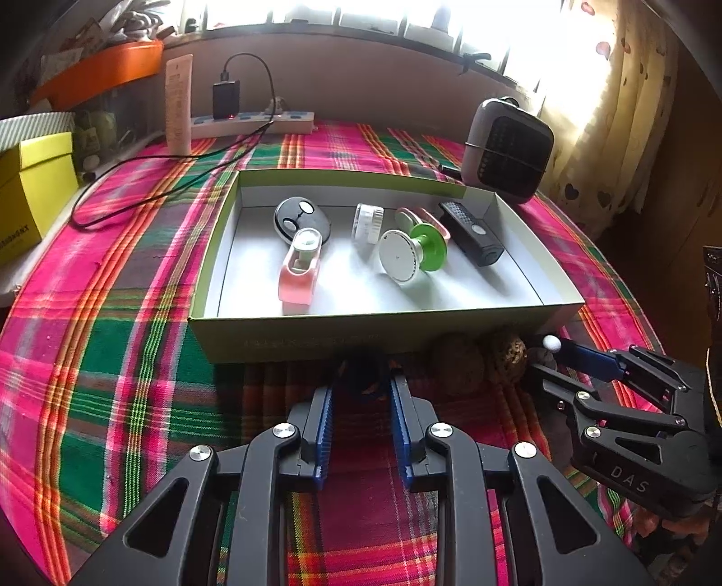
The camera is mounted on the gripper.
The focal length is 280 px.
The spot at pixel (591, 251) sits 31 centimeters from the camera.
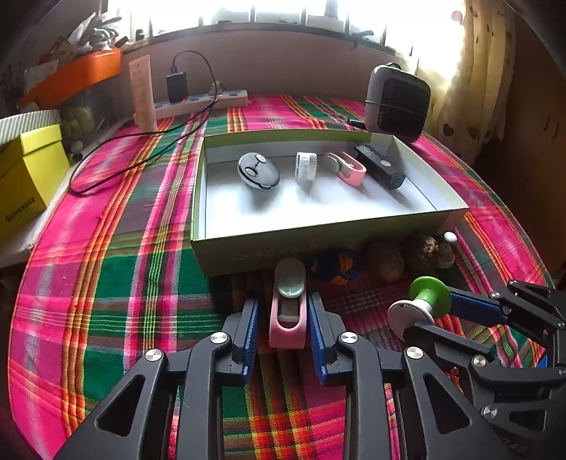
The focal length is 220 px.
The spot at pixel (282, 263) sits 12 centimeters from the camera.
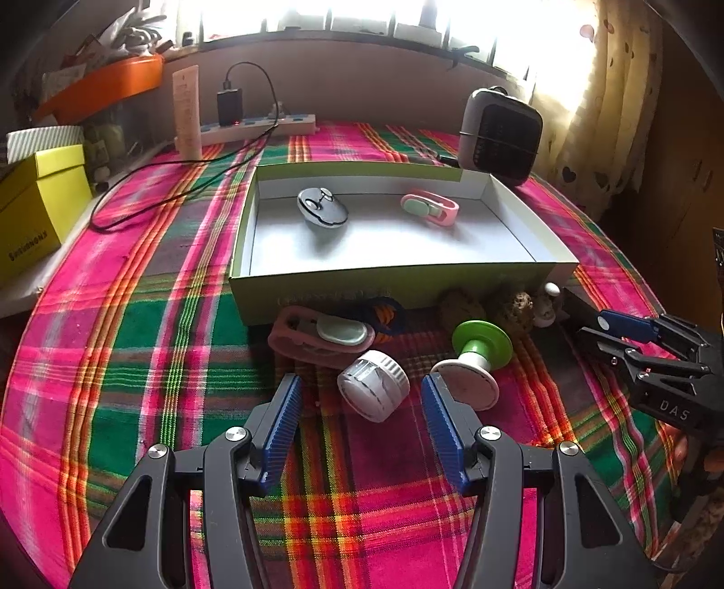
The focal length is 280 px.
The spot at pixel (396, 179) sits 24 centimeters from the camera.
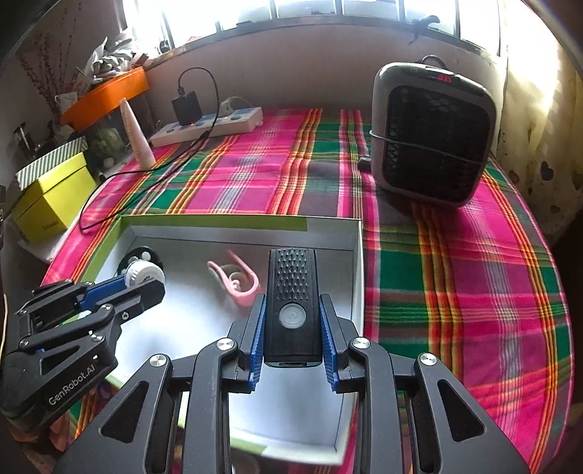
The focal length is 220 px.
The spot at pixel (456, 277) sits 15 centimeters from the camera.
